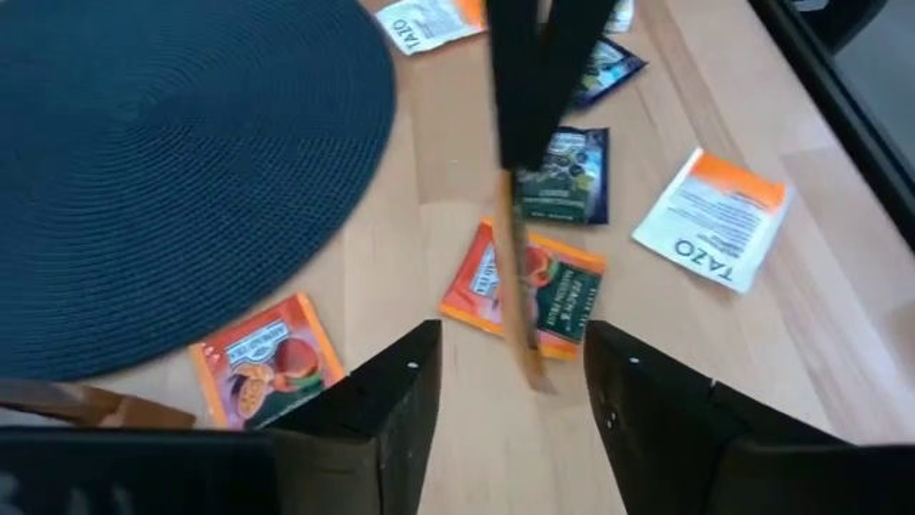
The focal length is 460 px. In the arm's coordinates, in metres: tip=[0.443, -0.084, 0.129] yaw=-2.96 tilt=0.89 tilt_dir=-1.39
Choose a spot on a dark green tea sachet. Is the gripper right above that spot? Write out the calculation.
Dark green tea sachet: at (564, 190)
Spot straight below the gripper: (483, 441)
Offset right in the image ≈ 0.051 m
Offset up in the image ≈ 0.141 m
Image right, in the arm's axes = (cos(yaw), sin(yaw)) = (cos(-2.96), sin(-2.96)) = (-0.984, -0.181)
Image up, in the arm's axes = (-sin(yaw), cos(yaw)) = (0.181, -0.984)
Move = offset right × image right + offset up × image up = 0.051 × (-0.984, -0.181) + 0.141 × (0.181, -0.984) = (-0.025, -0.148) m
Target = tip + move = (0.443, -0.084) + (-0.025, -0.148) = (0.418, -0.232) m
Distance to move = √((-0.025)² + (-0.148)²) = 0.150 m
Lined up (within 0.02 m)? 0.150 ≥ 0.02, so no
